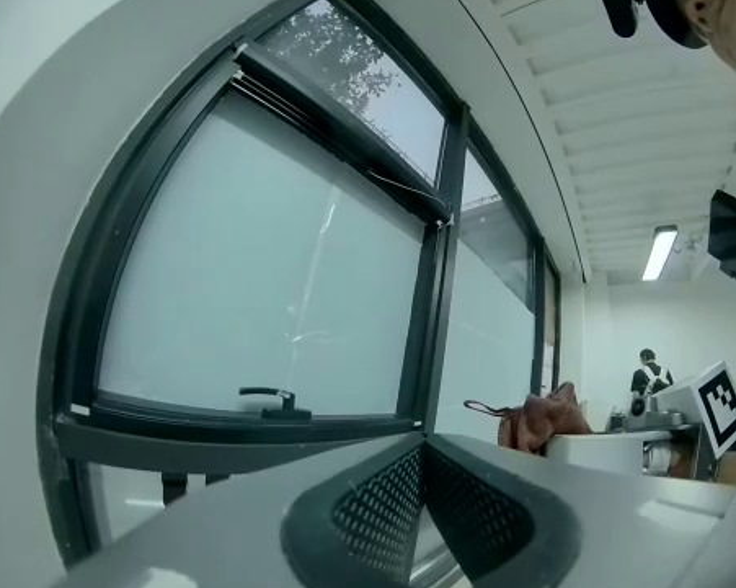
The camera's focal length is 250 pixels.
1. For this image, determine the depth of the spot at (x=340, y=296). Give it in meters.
0.72m, roughly.
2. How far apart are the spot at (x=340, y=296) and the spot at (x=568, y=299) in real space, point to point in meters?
I get 3.18m.
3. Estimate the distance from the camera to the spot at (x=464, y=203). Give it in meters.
The depth is 1.24m.
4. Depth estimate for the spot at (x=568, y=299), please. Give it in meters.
Roughly 2.51m.
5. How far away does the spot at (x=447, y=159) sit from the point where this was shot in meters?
Roughly 1.12m from the viewpoint.
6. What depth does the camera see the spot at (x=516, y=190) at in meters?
Roughly 1.70m from the viewpoint.
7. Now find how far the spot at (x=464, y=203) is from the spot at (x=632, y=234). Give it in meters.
Somewhere around 2.26m.
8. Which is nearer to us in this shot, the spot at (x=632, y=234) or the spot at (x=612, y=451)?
Pretty sure it's the spot at (x=612, y=451).
